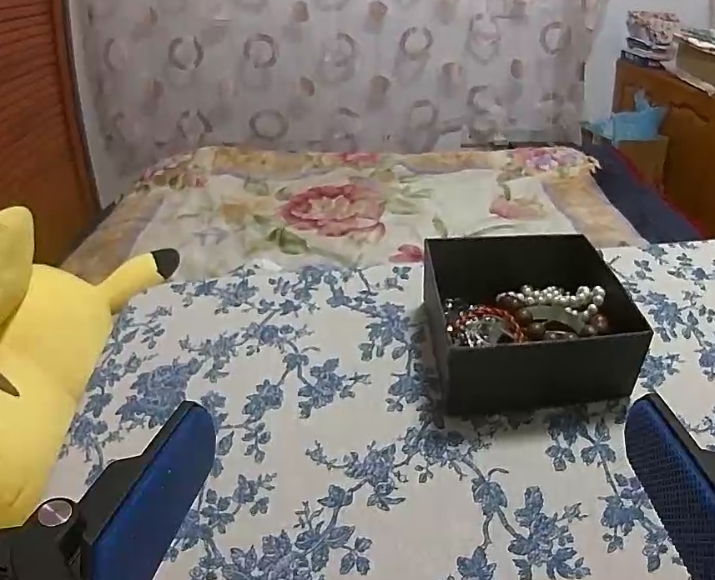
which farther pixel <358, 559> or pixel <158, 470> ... Pixel <358, 559>.
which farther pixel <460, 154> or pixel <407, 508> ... Pixel <460, 154>.
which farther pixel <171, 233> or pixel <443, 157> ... Pixel <443, 157>.
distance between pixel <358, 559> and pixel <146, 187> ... 1.267 meters.
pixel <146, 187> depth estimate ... 1.287 meters.
